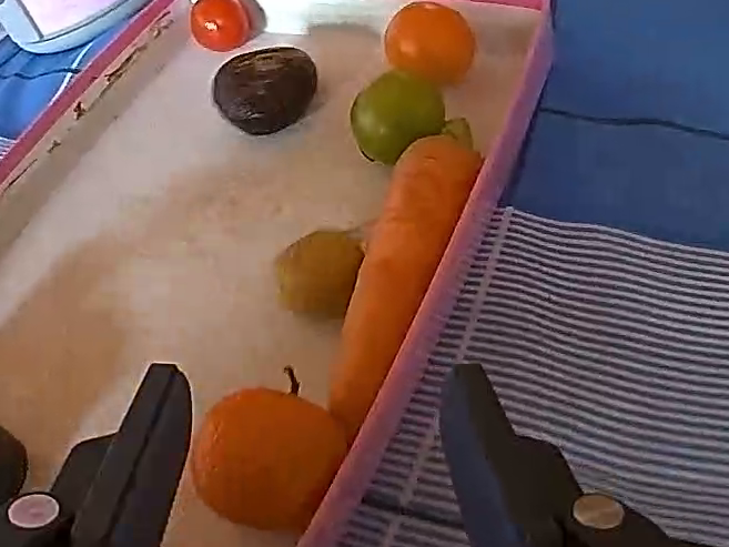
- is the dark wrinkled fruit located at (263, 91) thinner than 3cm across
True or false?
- false
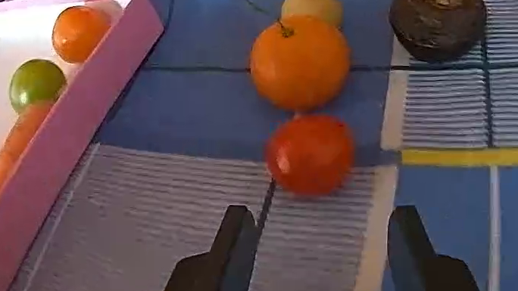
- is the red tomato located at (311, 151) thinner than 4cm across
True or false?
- true
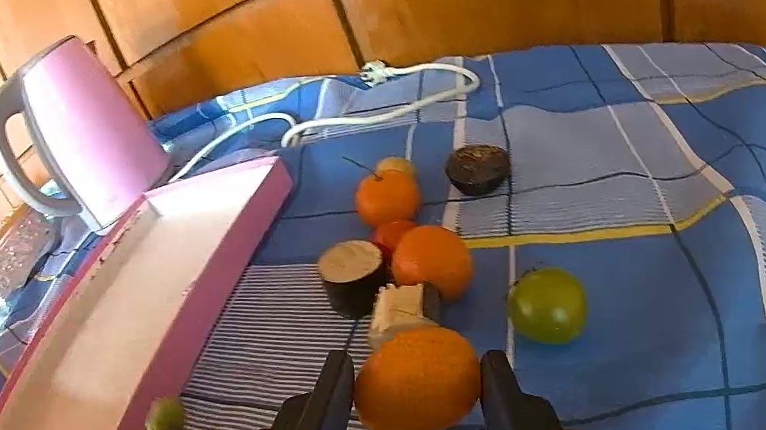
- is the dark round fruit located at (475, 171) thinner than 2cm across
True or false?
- false
